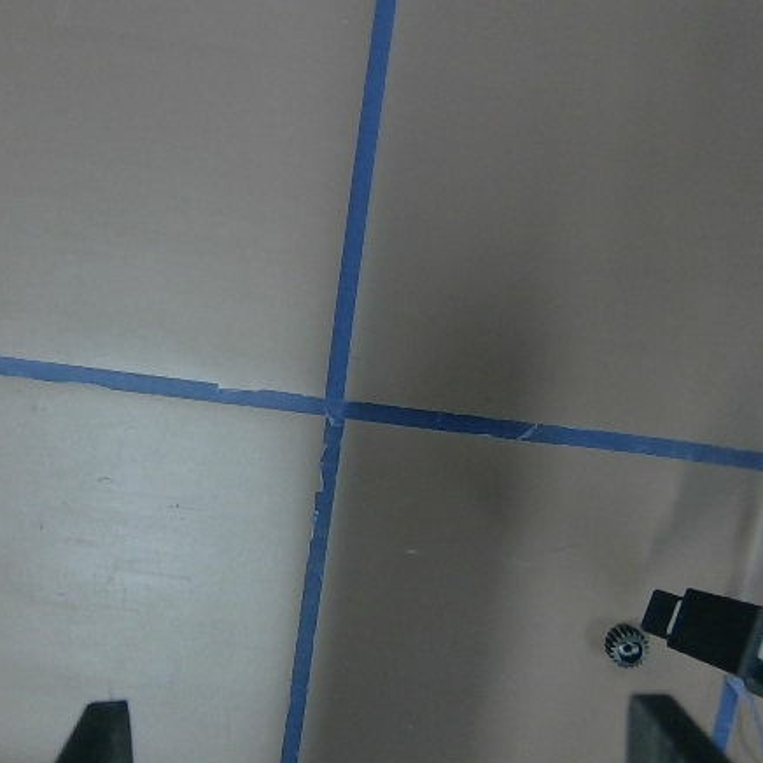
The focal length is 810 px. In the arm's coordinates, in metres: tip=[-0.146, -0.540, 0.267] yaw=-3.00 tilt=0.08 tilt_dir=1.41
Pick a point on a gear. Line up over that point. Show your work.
Gear: at (627, 646)
Where the gripper would land: (346, 437)
Error right in the image ≈ 0.156 m
Error up in the image ≈ -0.119 m
Image right, in the arm's axes = (cos(yaw), sin(yaw)) = (cos(-3.00), sin(-3.00)) = (-0.990, -0.141)
Image up, in the arm's axes = (-sin(yaw), cos(yaw)) = (0.141, -0.990)
Move = error right · image right + error up · image up = 0.156 · (-0.990, -0.141) + (-0.119) · (0.141, -0.990) = (-0.171, 0.096) m
Target = tip + move = (-0.146, -0.540) + (-0.171, 0.096) = (-0.317, -0.444) m
Length of the move = √((-0.171)² + 0.096²) = 0.196 m
Already lined up (within 0.02 m)? 0.196 ≥ 0.02, so no
